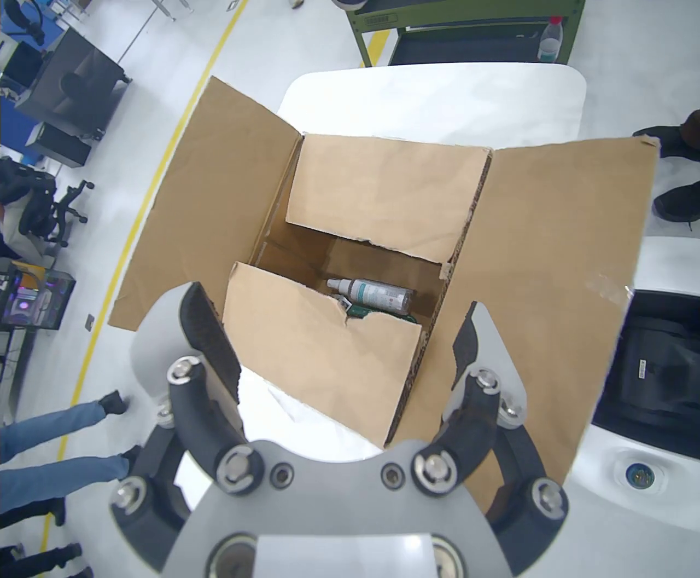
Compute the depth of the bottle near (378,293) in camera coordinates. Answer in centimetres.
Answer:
I'd say 38.8 centimetres.
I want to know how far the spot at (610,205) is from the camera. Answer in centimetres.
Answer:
16.2 centimetres, roughly.
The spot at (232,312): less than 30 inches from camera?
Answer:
Yep.
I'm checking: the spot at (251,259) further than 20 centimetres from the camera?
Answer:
Yep.
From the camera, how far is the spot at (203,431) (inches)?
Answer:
It's 2.6 inches away.
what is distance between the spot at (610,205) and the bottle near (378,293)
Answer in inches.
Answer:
Somewhere around 10.4 inches.
